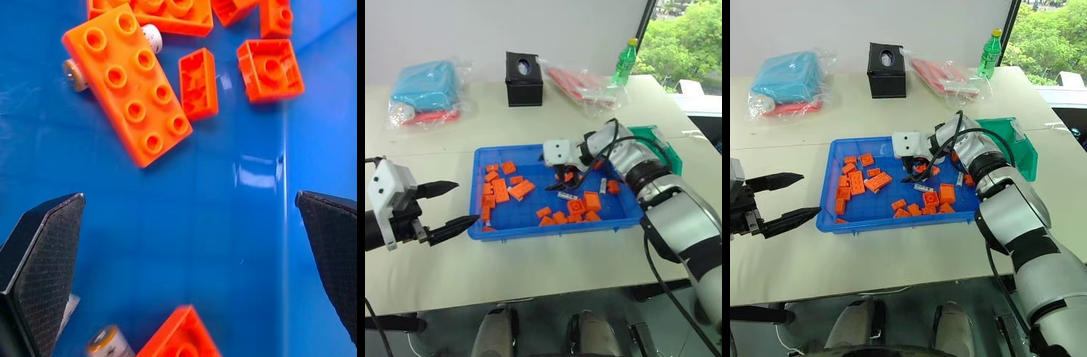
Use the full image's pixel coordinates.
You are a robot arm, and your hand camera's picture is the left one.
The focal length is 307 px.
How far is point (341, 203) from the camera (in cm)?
8.2
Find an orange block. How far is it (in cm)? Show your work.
Location: (127, 84)
Endpoints: (93, 20), (163, 153)
Apparent size = √((163 - 93)² + (153 - 20)²) = 150 px
True size ≈ 6.3 cm
Depth = focal length · true size / apparent size = 307 · 6.3 / 150 = 12.9 cm
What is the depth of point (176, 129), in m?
0.143
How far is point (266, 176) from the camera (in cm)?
17.1
